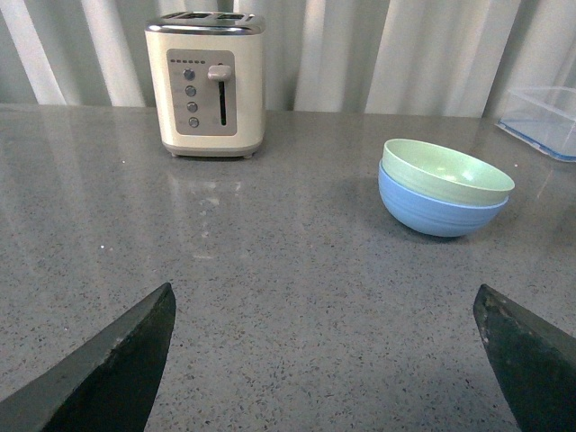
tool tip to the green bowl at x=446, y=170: 39cm.
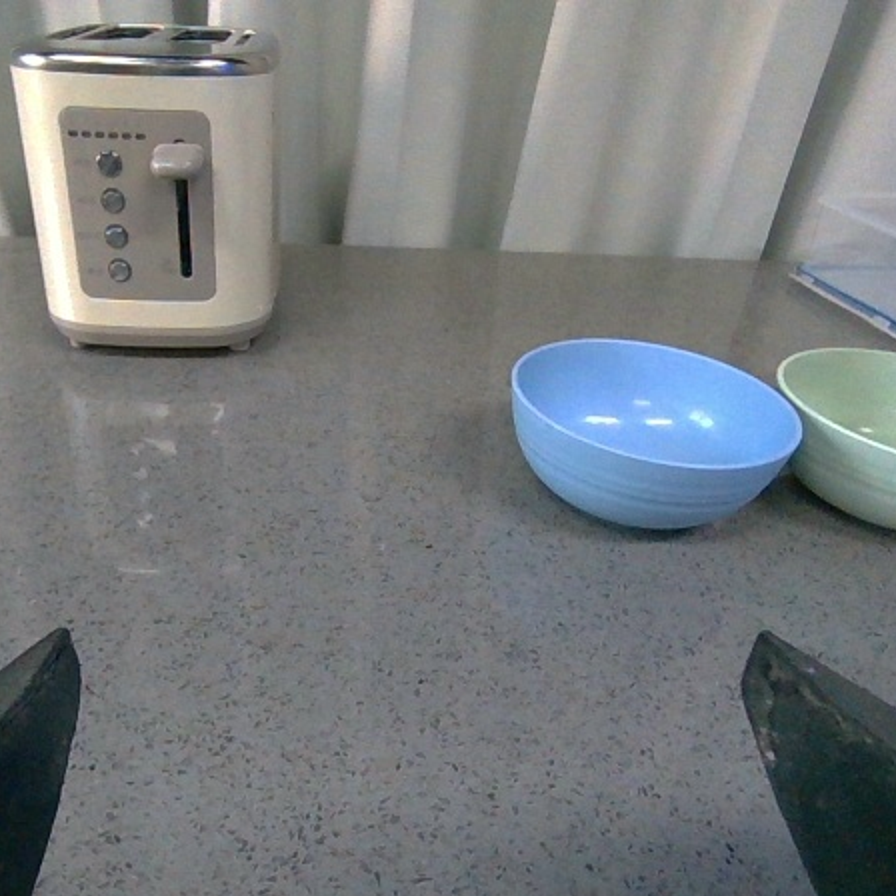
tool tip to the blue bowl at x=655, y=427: 38cm.
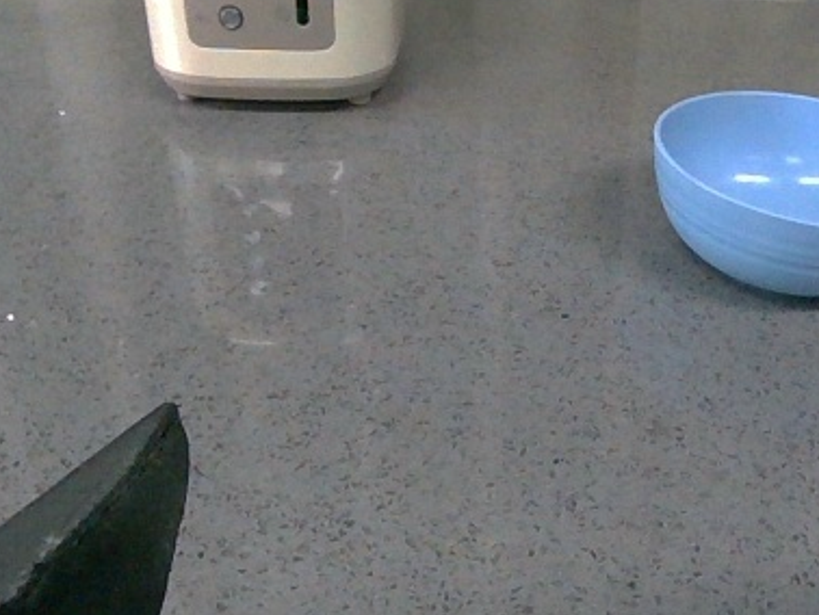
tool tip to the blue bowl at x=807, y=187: 38cm.
